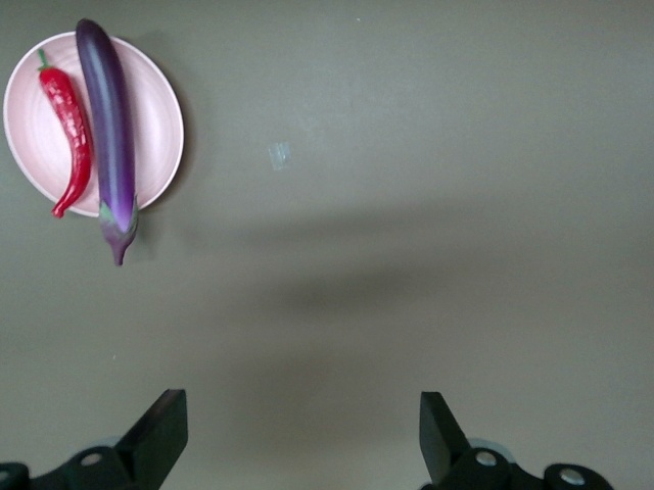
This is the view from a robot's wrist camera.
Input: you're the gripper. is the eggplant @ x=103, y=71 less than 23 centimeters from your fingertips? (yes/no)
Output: No.
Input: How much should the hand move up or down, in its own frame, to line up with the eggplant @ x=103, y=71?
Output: Up: 22.1 centimeters.
